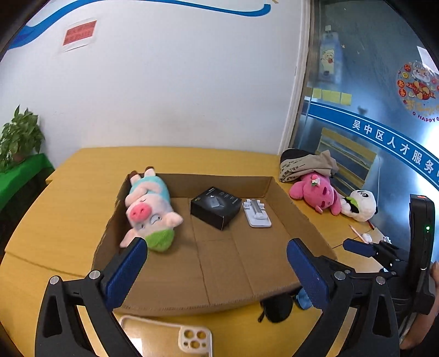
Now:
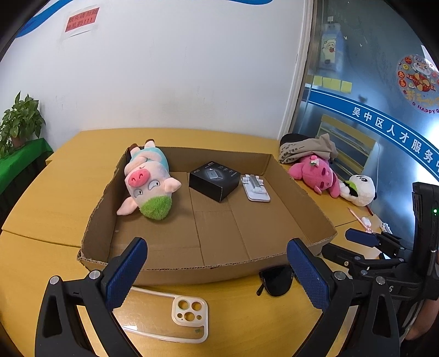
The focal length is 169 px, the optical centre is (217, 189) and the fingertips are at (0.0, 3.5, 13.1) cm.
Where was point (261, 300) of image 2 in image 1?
[262, 326]
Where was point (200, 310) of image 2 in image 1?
[205, 338]
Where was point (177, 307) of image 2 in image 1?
[183, 336]
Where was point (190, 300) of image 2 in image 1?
[195, 329]
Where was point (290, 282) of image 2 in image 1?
[290, 308]
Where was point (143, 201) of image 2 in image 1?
[146, 235]
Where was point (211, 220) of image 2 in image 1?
[214, 250]
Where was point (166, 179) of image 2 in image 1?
[167, 213]
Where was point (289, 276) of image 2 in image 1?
[289, 303]
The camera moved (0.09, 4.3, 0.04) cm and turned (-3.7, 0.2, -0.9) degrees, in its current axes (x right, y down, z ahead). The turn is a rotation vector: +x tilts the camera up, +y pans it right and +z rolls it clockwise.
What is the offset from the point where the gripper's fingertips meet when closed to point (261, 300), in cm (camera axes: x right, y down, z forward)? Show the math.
In image 1: (262, 326)
Lens distortion: too large to triangulate
Depth ≈ 22.9 cm
Right of the camera ≈ 7.4 cm
Down from the camera ≈ 18.4 cm
From the fingertips = (right, down, depth) - fingertips = (7.4, 18.4, 22.9) - (0.0, 3.5, 13.1) = (7.4, 14.9, 9.8) cm
If I closed now, would that point be between the fingertips? no
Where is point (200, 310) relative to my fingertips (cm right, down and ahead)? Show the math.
In image 1: (205, 338)
Lens distortion: too large to triangulate
Depth ≈ 19.4 cm
Right of the camera ≈ -2.3 cm
Down from the camera ≈ 17.2 cm
From the fingertips = (right, down, depth) - fingertips = (-2.3, 17.2, 19.4) - (0.0, 3.5, 13.1) = (-2.3, 13.7, 6.3) cm
If I closed now, would that point be between the fingertips? no
